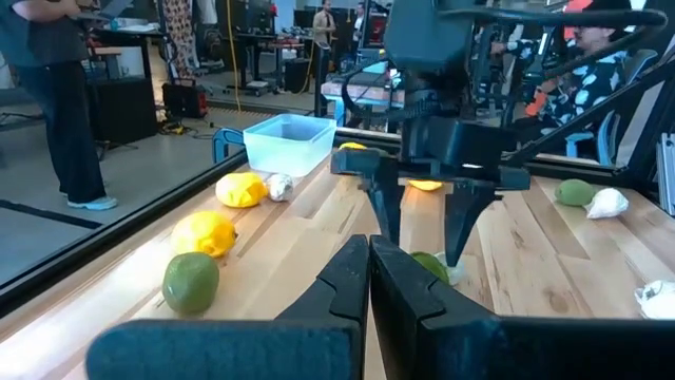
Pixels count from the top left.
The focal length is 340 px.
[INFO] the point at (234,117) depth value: 4.39 m.
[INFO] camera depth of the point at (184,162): 2.98 m.
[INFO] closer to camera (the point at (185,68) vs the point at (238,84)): The point at (185,68).
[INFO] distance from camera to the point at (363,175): 0.28 m.
